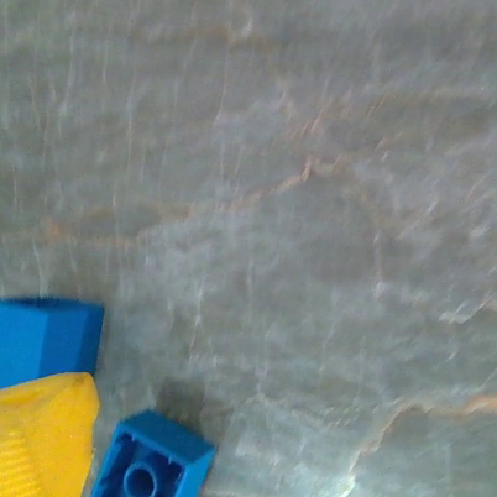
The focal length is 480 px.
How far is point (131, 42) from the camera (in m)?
0.22
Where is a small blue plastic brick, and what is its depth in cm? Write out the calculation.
Location: (156, 464)
Edge pixels: (106, 458), (198, 494)
Apparent size = sqrt((198 - 106)^2 + (494 - 458)^2) = 99 px
Real size ≈ 3.5 cm
Distance = focal length * real size / apparent size = 480 * 3.5 / 99 = 17.0 cm
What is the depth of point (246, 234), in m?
0.19
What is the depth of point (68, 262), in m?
0.21
